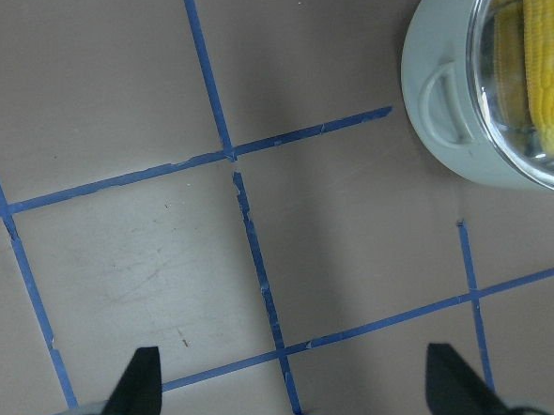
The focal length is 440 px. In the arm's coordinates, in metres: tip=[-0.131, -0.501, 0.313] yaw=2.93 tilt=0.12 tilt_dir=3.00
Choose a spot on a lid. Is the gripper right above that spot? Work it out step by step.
Lid: at (509, 50)
Going straight down, the gripper lands at: (235, 223)
Error right in the image ≈ 0.280 m
Error up in the image ≈ 0.173 m
Image right, in the arm's axes = (cos(yaw), sin(yaw)) = (cos(2.93), sin(2.93)) = (-0.978, 0.210)
Image up, in the arm's axes = (-sin(yaw), cos(yaw)) = (-0.210, -0.978)
Move = error right · image right + error up · image up = 0.280 · (-0.978, 0.210) + 0.173 · (-0.210, -0.978) = (-0.310, -0.110) m
Goal = tip + move = (-0.131, -0.501) + (-0.310, -0.110) = (-0.441, -0.611) m
Length of the move = √((-0.310)² + (-0.110)²) = 0.329 m
Lined up (within 0.02 m)? 0.329 ≥ 0.02, so no
